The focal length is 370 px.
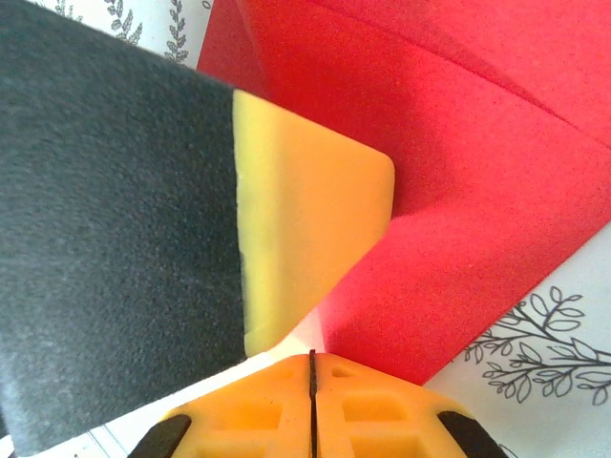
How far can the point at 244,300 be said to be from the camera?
4.9 centimetres

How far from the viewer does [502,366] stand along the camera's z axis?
72 mm

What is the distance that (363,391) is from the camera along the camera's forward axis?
7.1 centimetres

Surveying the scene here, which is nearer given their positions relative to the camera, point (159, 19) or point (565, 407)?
point (565, 407)

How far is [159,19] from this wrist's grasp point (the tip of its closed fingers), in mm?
105

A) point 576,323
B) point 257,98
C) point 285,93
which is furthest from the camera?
point 285,93

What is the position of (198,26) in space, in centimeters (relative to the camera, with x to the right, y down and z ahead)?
(-2.9, -5.3, 9.7)

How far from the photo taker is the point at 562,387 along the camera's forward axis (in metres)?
0.067

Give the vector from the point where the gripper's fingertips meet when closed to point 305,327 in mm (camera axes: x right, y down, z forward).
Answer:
(-2, -9, 9)

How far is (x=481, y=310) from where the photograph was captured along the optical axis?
7.2 cm

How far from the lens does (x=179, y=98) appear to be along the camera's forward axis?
3.9cm

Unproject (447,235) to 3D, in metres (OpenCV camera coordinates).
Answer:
(0.027, 0.001, 0.072)

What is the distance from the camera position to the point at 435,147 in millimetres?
69

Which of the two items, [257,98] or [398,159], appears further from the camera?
[398,159]

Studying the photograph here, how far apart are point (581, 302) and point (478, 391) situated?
0.028m

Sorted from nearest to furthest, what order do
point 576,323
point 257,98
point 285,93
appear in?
point 257,98 < point 576,323 < point 285,93

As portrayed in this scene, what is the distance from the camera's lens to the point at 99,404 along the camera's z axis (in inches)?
1.91

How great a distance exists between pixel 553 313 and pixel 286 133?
0.056 m

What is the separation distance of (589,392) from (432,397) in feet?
0.087

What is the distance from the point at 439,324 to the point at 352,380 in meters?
0.021

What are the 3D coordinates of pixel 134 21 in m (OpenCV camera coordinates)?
(-0.053, -0.063, 0.113)

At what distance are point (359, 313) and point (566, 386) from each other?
0.042 metres

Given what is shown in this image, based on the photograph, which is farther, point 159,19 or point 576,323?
point 159,19

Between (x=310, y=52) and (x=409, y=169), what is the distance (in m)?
0.033

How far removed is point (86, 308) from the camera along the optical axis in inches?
1.71

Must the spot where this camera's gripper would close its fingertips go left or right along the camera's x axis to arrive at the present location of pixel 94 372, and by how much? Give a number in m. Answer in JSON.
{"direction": "left", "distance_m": 0.028}
